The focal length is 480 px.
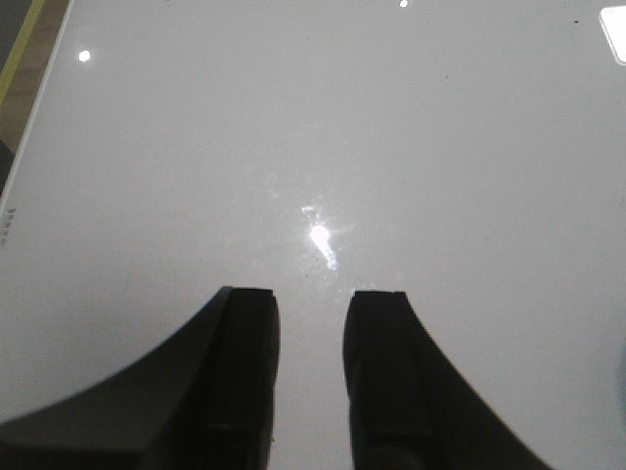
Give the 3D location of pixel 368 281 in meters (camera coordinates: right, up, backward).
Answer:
(0.047, -0.058, -0.410)

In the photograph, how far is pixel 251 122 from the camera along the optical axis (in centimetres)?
51.8

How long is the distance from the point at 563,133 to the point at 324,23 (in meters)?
0.30

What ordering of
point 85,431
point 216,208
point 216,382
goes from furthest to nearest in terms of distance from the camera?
point 216,208 > point 216,382 > point 85,431

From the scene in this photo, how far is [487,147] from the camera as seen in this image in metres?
0.47

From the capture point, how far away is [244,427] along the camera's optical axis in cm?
7.4

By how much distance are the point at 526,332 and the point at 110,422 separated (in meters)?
0.37

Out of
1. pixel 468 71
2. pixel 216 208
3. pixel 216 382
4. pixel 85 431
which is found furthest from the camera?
pixel 468 71

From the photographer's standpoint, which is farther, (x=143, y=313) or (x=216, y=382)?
(x=143, y=313)

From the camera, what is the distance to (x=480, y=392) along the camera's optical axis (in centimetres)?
35.6

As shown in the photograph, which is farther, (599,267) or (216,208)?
(216,208)

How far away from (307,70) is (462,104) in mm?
176

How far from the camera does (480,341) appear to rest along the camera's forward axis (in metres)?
0.37

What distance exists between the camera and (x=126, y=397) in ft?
0.23

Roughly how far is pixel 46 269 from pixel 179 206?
13.4 centimetres

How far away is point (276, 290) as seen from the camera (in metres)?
0.41

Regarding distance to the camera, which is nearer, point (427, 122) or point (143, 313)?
point (143, 313)

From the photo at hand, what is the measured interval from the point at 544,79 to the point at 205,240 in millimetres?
382

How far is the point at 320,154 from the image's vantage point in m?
0.49

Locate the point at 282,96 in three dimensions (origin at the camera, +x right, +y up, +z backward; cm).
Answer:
(-3.5, 13.0, -53.3)

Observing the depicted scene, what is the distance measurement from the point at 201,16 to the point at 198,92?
13.6 cm

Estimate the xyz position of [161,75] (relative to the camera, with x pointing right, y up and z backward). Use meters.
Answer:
(-0.180, 0.163, -0.572)

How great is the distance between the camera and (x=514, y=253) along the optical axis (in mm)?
408
